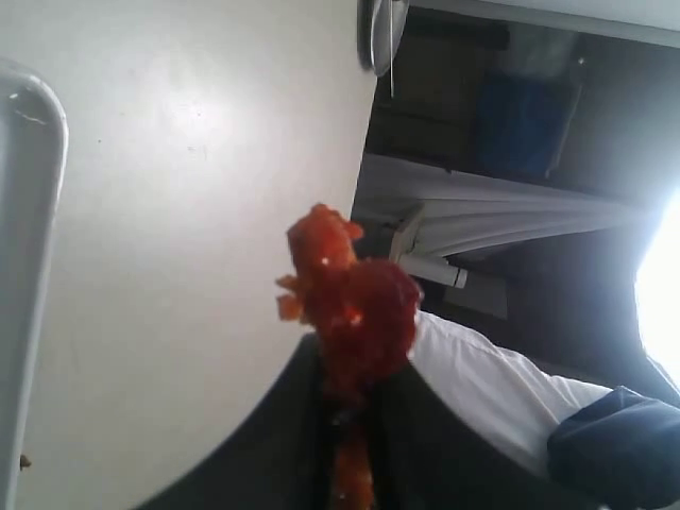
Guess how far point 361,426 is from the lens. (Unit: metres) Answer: 0.105 metres
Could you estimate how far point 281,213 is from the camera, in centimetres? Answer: 53.4 centimetres
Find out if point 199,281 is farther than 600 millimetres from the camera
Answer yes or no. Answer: No
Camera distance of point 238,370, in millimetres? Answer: 530 millimetres
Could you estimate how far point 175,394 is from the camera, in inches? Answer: 16.1 inches
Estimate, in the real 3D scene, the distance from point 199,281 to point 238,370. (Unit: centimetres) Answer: 16.8 centimetres
